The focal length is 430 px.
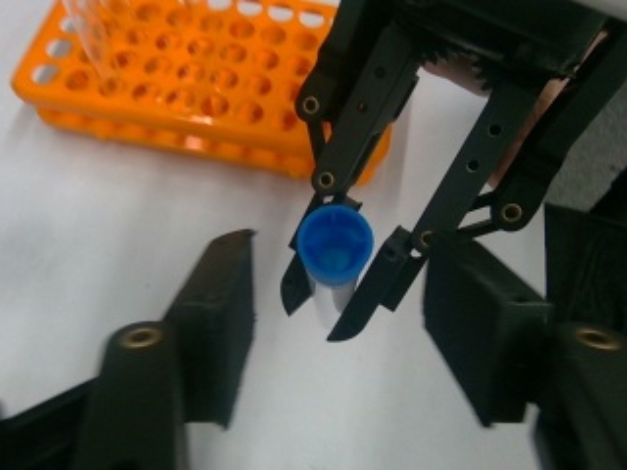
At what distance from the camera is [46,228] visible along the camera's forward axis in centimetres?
27.6

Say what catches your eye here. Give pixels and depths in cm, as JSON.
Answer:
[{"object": "orange plastic tube rack", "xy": [181, 89], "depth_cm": 26.7}]

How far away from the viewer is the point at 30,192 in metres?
0.28

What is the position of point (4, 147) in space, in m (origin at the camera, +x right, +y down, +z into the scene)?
(-0.222, -0.063, 0.295)

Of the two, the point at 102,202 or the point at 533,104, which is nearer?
the point at 533,104

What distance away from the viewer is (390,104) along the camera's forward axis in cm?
12.9

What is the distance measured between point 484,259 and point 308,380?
18.8 centimetres

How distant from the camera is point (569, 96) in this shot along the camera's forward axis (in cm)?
11.1

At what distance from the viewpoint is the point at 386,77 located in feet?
0.40

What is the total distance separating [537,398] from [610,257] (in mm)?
415

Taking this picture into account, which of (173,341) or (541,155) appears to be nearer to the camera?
(173,341)

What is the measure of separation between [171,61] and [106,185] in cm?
9.5

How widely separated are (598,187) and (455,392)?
111.2 centimetres

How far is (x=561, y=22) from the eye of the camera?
0.309 feet

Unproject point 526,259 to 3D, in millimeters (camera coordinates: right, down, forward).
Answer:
(145, 17, 294)

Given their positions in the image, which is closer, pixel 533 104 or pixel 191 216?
pixel 533 104

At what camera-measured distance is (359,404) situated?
0.822 feet

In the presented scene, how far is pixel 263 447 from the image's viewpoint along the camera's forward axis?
238 mm
